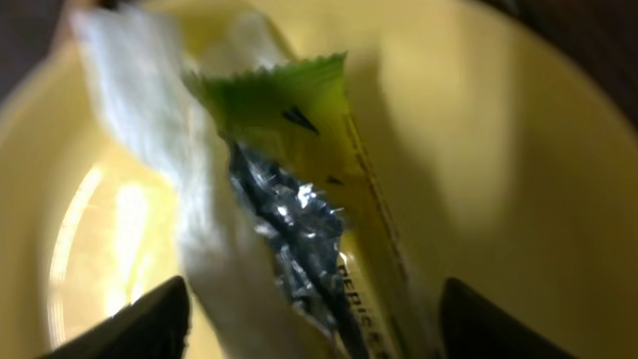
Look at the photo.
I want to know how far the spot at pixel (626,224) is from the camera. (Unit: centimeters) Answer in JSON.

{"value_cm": 8.8}

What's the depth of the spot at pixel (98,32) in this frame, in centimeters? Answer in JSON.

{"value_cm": 7.4}

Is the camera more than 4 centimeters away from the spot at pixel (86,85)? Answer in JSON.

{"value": true}

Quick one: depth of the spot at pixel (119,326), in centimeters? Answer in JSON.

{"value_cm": 6.5}

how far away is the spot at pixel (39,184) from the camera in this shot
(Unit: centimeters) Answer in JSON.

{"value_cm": 9.7}

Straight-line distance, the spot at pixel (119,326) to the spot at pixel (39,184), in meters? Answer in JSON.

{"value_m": 0.060}

